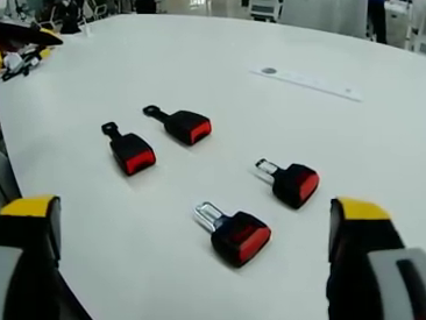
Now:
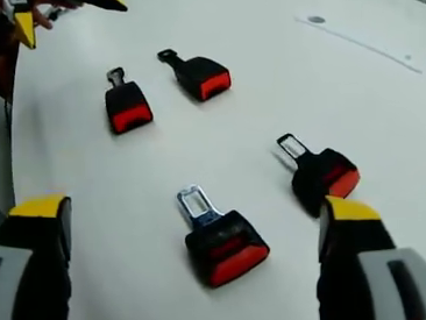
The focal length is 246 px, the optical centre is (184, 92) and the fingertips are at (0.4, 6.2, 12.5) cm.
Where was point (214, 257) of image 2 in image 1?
[236, 241]
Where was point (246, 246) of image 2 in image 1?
[256, 229]
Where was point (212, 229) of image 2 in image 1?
[229, 225]
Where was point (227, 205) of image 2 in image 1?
[233, 209]
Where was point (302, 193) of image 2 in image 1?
[280, 195]
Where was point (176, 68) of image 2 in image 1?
[163, 120]
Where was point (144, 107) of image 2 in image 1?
[149, 153]
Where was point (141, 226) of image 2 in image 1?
[170, 237]
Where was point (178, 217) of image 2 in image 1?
[197, 225]
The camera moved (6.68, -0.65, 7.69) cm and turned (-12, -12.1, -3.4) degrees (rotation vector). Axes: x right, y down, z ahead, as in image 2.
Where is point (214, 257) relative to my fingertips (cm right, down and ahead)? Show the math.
In image 1: (236, 241)
Lens distortion: significant, but it mostly cancels in the depth
With the camera's turn undone = (236, 241) rotated by (12, 12.1, 3.4) degrees = (278, 188)
Parallax in y = 188 − 257 = -69 px
Pixels from centre = 188 − 92 = 96 px
Depth = (focal length × move down − pixels from centre × move ahead) / parallax = (246 × (-0.65) − 96 × 7.69) / (-69) = (-159.9 − 738.24) / (-69) = -898.14 / (-69) = 13.0 cm
Right of the camera ≈ 1.9 cm
Down from the camera ≈ 10.6 cm
From the fingertips = (right, down, depth) − fingertips = (1.9, 10.6, 13.0) − (0.4, 6.2, 12.5) = (1.5, 4.4, 0.5) cm
Between the fingers? no
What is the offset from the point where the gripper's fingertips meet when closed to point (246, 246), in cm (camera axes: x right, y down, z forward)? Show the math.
In image 1: (256, 229)
Lens distortion: significant, but it mostly cancels in the depth
With the camera's turn undone = (256, 229) rotated by (12, 12.1, 3.4) degrees = (300, 181)
Parallax in y = 181 − 246 = -65 px
Pixels from centre = 181 − 92 = 89 px
Depth = (focal length × move down − pixels from centre × move ahead) / parallax = (246 × (-0.65) − 89 × 7.69) / (-65) = (-159.9 − 684.41) / (-65) = -844.31 / (-65) = 13.0 cm
Right of the camera ≈ 3.9 cm
Down from the camera ≈ 9.7 cm
From the fingertips = (right, down, depth) − fingertips = (3.9, 9.7, 13.0) − (0.4, 6.2, 12.5) = (3.5, 3.5, 0.5) cm
Between the fingers? no
